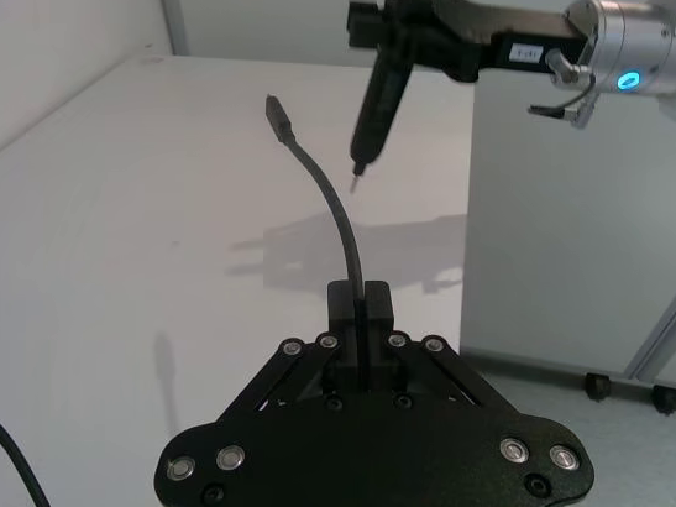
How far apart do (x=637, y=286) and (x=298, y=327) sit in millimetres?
871

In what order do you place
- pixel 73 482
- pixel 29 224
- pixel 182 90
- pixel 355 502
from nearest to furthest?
pixel 355 502
pixel 73 482
pixel 29 224
pixel 182 90

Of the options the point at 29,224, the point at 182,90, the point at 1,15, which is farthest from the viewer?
the point at 182,90

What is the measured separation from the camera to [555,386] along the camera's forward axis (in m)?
1.201

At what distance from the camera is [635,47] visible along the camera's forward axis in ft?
0.993

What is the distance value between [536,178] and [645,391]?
69.8 centimetres

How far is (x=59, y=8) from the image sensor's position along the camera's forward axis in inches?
24.87

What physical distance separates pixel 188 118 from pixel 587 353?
984 millimetres

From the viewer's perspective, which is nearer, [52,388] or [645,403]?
[52,388]

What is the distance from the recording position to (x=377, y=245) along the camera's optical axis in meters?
0.423

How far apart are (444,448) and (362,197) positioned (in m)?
0.391

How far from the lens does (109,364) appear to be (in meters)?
0.332

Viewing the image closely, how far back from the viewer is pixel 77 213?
0.467 metres

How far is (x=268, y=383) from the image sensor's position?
5.31 inches

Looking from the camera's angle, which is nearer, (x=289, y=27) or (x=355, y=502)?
(x=355, y=502)

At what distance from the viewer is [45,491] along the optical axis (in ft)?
0.875

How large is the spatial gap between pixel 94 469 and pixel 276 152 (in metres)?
0.373

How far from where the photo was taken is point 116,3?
741 mm

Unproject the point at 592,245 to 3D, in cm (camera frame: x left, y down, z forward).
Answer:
(-49.0, -1.6, 92.8)

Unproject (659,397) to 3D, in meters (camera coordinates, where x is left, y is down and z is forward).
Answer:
(-0.767, 0.344, 1.152)

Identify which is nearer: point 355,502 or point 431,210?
point 355,502

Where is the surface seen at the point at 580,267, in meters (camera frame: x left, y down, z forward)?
(-0.484, 0.028, 0.966)

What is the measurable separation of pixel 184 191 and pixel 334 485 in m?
0.444
